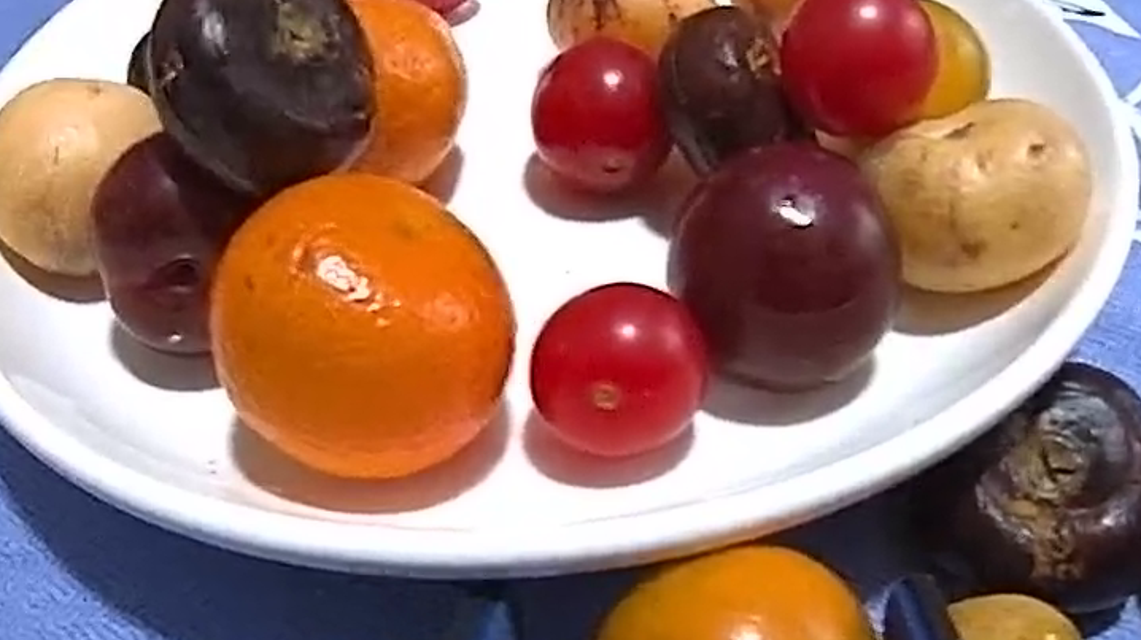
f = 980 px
Input: Suppose the robot picks up the red cherry tomato at <618, 367>, then the small orange fruit at <363, 331>. Which way does its hand move between the picks, left or right?
Output: Left
Input: Packing a shelf left to right in the order shown in the photo, does the red cherry tomato at <618, 367> go in before or after the small orange fruit at <363, 331>?
Output: After
